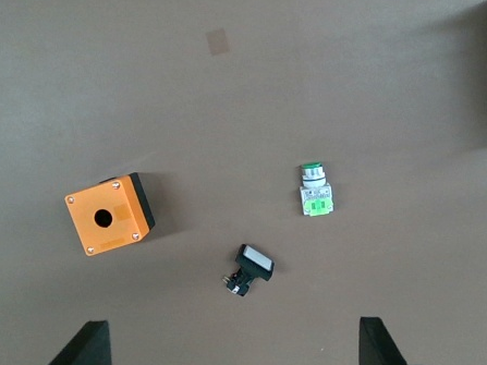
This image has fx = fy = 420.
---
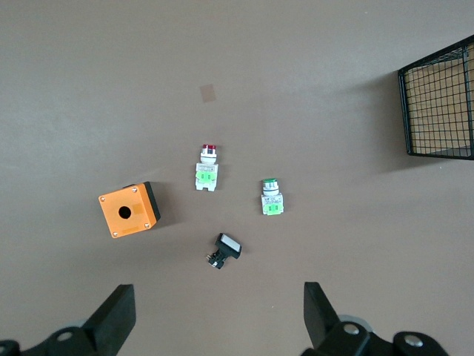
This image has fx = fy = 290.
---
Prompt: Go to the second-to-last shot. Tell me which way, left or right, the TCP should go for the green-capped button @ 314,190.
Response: Right

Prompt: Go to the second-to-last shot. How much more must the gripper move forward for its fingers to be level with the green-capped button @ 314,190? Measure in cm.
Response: 36 cm

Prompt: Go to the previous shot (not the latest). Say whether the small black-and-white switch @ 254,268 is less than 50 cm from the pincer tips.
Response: Yes

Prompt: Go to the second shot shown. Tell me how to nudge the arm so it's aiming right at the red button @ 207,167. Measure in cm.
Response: 5 cm left / 6 cm up

